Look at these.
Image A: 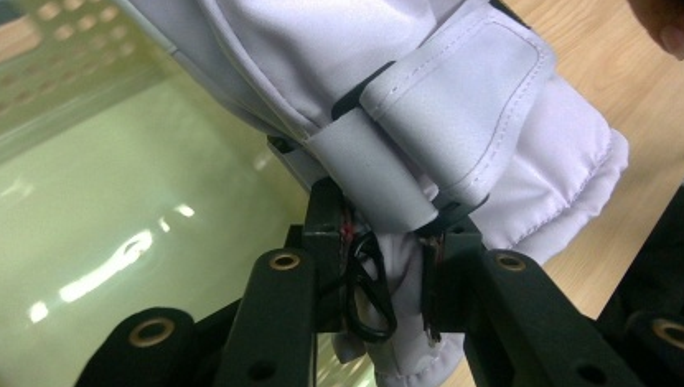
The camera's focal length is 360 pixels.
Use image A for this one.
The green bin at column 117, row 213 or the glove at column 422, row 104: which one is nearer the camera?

the glove

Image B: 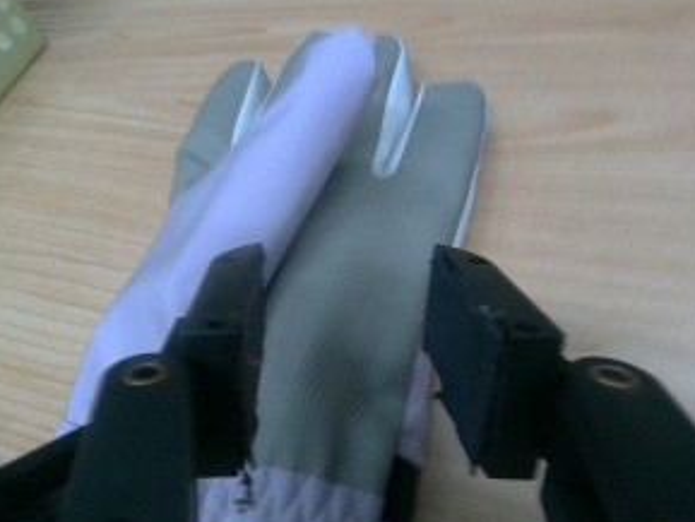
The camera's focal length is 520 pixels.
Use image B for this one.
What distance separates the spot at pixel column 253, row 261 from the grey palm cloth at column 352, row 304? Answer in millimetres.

50 millimetres

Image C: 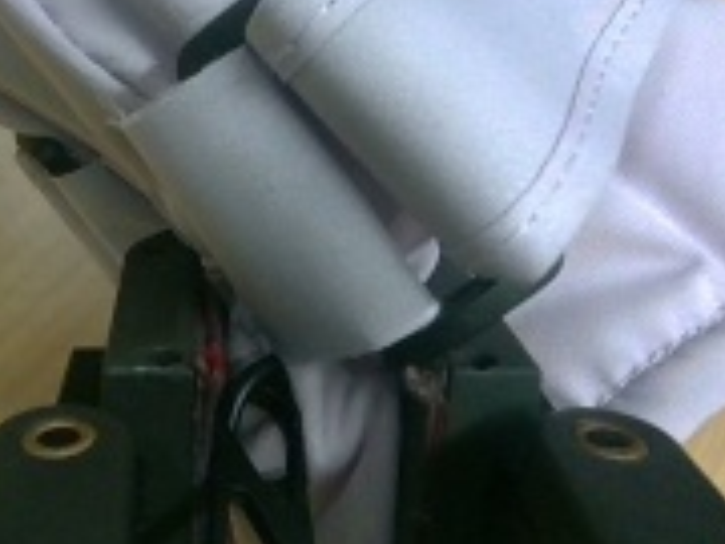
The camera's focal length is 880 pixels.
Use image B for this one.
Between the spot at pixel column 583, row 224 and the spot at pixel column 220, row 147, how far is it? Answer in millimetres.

130 millimetres

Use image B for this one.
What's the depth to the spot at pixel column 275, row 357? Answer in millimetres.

123 millimetres

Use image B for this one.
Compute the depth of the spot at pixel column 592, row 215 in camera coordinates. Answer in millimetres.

180 millimetres

